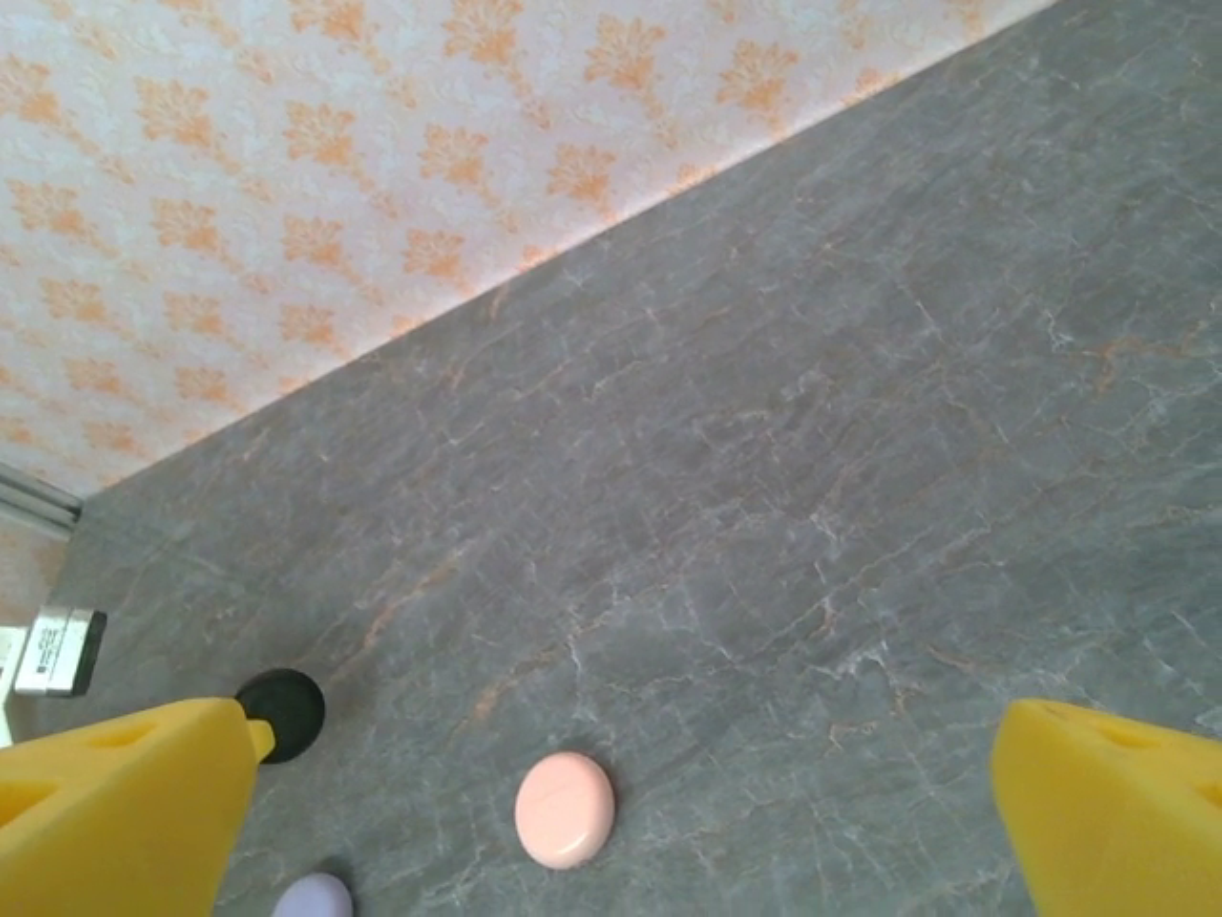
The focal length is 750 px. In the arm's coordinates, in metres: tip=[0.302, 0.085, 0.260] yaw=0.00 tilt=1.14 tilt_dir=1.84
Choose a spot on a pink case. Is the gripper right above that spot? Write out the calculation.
Pink case: pixel (566, 809)
Spot straight below the gripper: (960, 887)
Offset right in the image: about -0.157 m
Offset up in the image: about 0.037 m
Image right, in the arm's axes = (cos(yaw), sin(yaw)) = (cos(0.00), sin(0.00)) = (1.000, 0.000)
Image up, in the arm's axes = (-sin(yaw), cos(yaw)) = (0.000, 1.000)
Move = offset right * image right + offset up * image up = -0.157 * (1.000, 0.000) + 0.037 * (0.000, 1.000) = (-0.157, 0.037) m
New position = tip + move = (0.302, 0.085) + (-0.157, 0.037) = (0.145, 0.122) m
Distance to move = sqrt((-0.157)^2 + 0.037^2) = 0.161 m
Lined up (within 0.02 m)? 0.161 >= 0.02, so no
